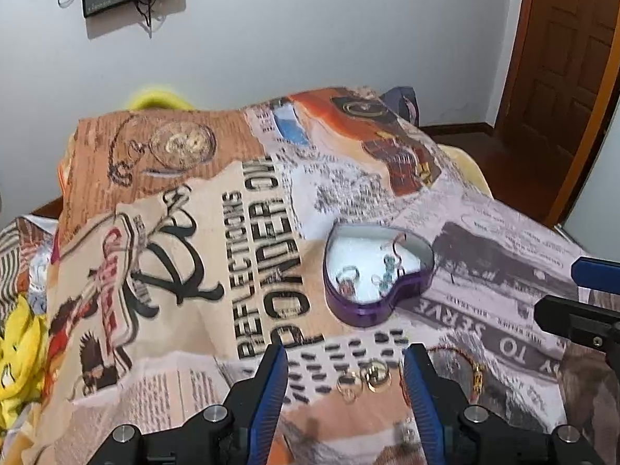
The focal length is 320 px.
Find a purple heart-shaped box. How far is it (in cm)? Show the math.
Pixel: (377, 275)
Edge pixels: (322, 270), (430, 283)
Size in pixels = √((430 − 322)² + (283 − 270)²) = 109 px
Actual size ≈ 9.7 cm
Distance from the camera = focal length × actual size / size in pixels = 320 × 9.7 / 109 = 28.5 cm
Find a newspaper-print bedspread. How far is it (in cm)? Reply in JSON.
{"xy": [201, 259], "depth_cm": 29.6}
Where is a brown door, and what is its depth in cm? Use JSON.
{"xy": [571, 41], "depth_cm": 110.1}
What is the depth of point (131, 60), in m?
0.842
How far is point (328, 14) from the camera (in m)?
1.085
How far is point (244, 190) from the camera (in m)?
0.361
